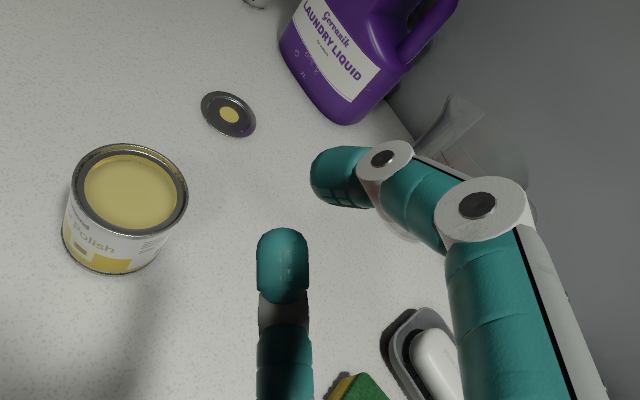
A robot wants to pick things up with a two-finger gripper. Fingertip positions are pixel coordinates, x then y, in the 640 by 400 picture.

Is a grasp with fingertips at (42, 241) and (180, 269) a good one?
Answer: No

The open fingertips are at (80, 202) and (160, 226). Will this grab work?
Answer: No

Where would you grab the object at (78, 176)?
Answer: [[55, 192], [181, 235]]

